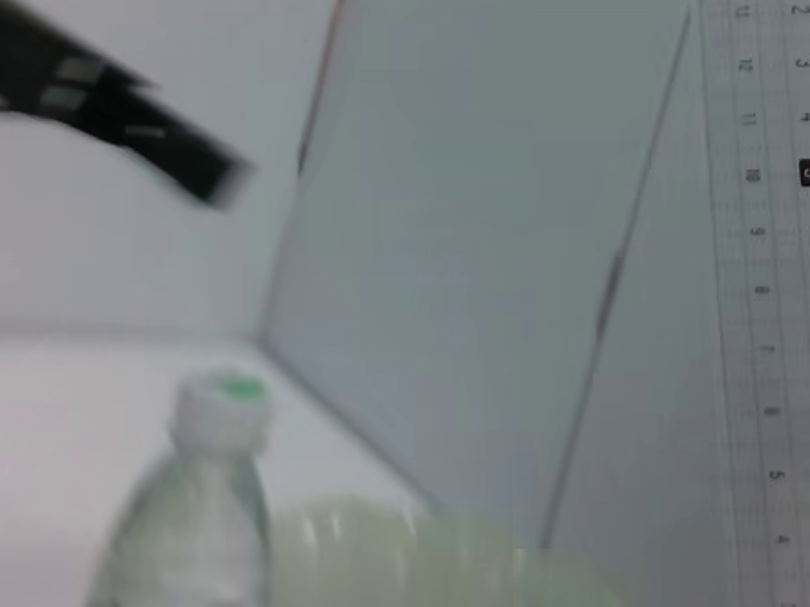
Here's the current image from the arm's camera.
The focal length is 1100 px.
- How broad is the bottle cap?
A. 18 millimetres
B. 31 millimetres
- B
